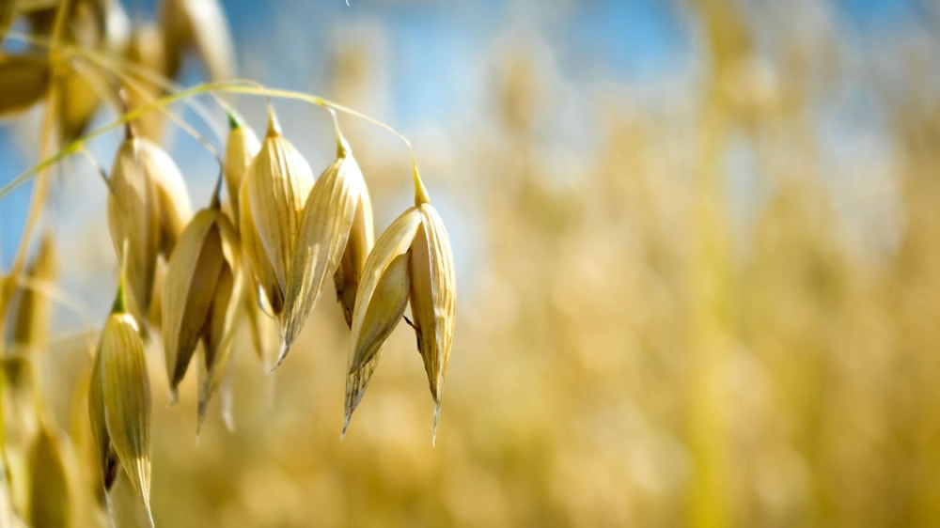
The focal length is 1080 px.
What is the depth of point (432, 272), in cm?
10.1
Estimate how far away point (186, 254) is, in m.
0.108
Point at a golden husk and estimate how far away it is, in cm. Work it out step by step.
Pixel: (432, 299)
Opposite edges: (430, 205), (436, 428)
Size in the image = √((436 − 430)² + (428 − 205)²) = 223 px
True size ≈ 2.1 cm
Depth = focal length × true size ÷ size in the image = 1080 × 2.1 ÷ 223 = 10.2 cm
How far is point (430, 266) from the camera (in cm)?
10.1
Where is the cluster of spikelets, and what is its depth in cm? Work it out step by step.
Pixel: (255, 277)
Opposite edges: (108, 319), (441, 224)
Size in the image = √((441 − 108)² + (319 − 224)²) = 346 px
True size ≈ 3.3 cm
Depth = focal length × true size ÷ size in the image = 1080 × 3.3 ÷ 346 = 10.3 cm
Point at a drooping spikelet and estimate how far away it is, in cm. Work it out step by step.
Pixel: (399, 284)
Opposite edges: (345, 430), (416, 173)
Size in the image = √((416 − 345)² + (430 − 173)²) = 267 px
True size ≈ 2.5 cm
Depth = focal length × true size ÷ size in the image = 1080 × 2.5 ÷ 267 = 10.1 cm
